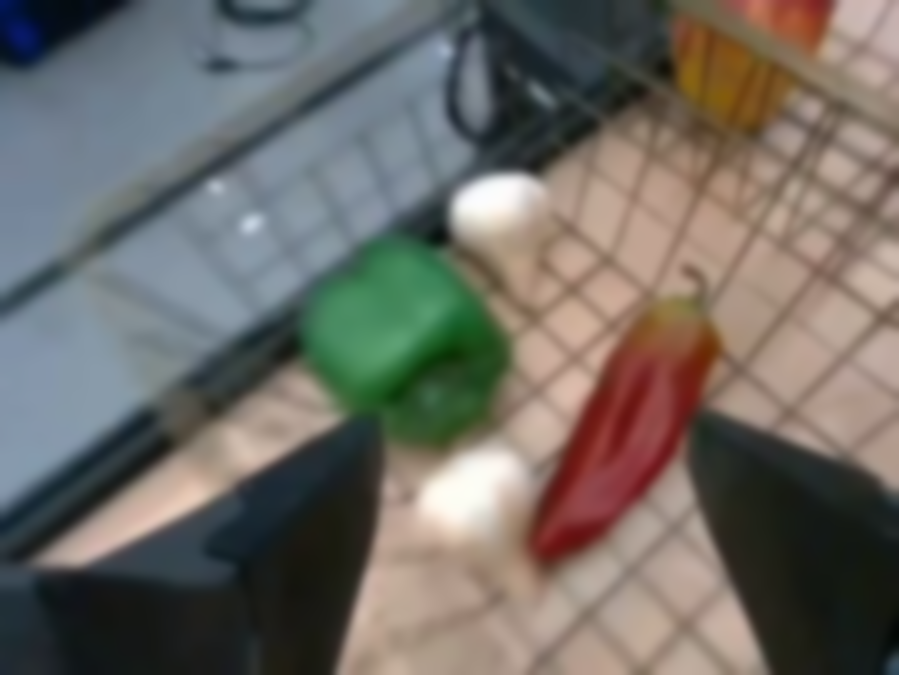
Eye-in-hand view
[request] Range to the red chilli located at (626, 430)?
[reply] about 9.5 inches
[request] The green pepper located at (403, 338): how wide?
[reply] about 3.3 inches
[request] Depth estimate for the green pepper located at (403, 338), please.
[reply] about 8.9 inches
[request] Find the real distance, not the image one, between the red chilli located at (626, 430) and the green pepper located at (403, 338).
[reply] about 3.7 inches
